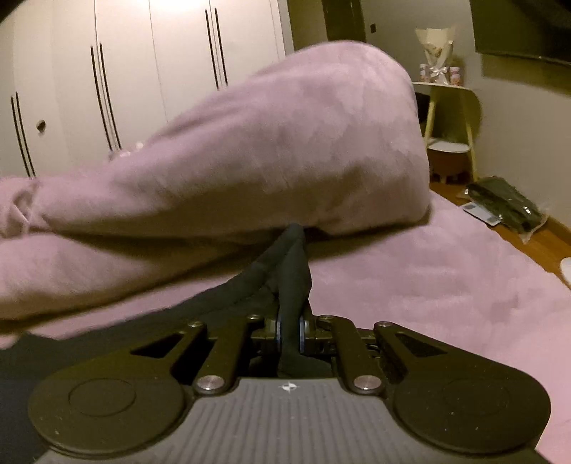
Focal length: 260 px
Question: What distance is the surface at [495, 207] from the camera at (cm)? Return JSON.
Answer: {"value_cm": 115.3}

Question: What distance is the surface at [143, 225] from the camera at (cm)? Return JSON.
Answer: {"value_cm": 24.9}

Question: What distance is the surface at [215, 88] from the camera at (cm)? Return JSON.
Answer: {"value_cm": 141.4}

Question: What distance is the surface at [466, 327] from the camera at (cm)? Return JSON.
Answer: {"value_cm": 17.9}

